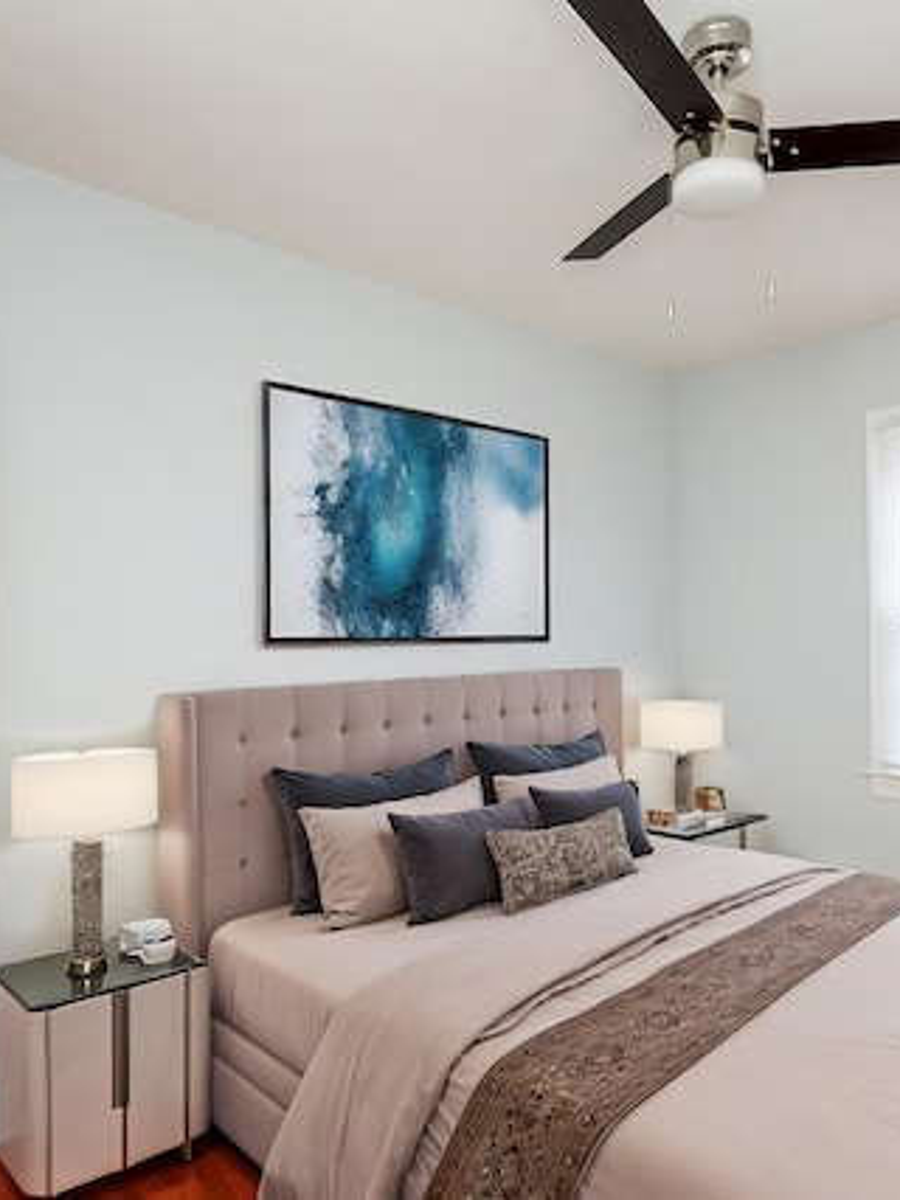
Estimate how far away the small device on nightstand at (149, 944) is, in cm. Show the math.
Edge pixels: (117, 941), (175, 941)
Physical span ≈ 16.0 cm
Span in the image = 175 - 117 = 58 px
Focal length ≈ 900 px
Depth = focal length · physical span / span in the image = 900 · 16.0 / 58 = 248.3 cm
